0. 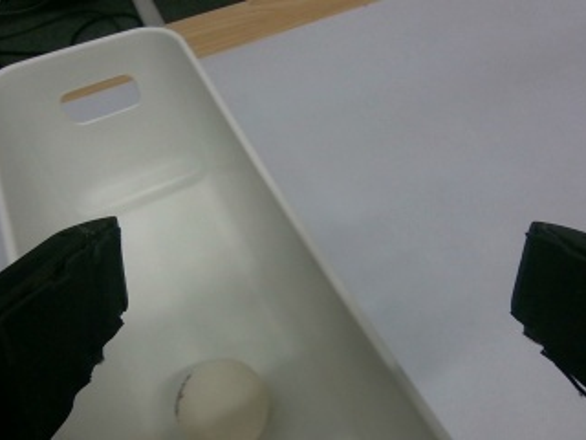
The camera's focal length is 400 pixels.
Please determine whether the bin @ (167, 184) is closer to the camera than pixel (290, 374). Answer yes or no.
No
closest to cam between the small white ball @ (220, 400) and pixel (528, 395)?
The small white ball @ (220, 400)
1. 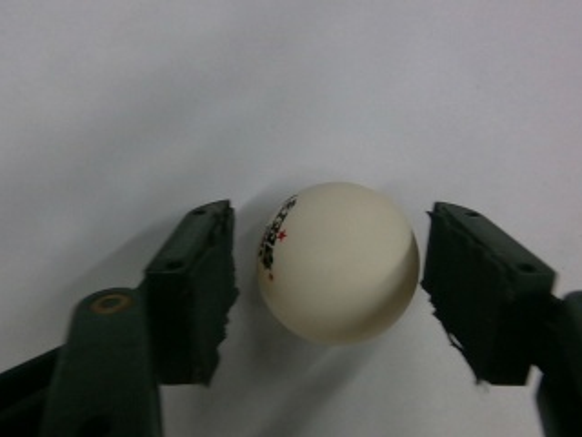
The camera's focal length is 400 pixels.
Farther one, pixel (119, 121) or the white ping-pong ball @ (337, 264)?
Pixel (119, 121)
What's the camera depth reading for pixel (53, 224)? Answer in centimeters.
Roughly 10.8 cm
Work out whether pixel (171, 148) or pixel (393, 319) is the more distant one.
Pixel (171, 148)
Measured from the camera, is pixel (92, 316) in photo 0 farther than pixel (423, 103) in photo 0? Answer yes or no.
No
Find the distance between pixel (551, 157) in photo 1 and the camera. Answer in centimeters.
Roughly 13.4 cm
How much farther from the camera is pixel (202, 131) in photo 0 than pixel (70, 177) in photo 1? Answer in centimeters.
12.6 cm
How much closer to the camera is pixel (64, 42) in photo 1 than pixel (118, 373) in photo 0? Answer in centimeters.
7.7 cm
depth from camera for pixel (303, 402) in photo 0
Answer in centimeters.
Roughly 19.3 cm
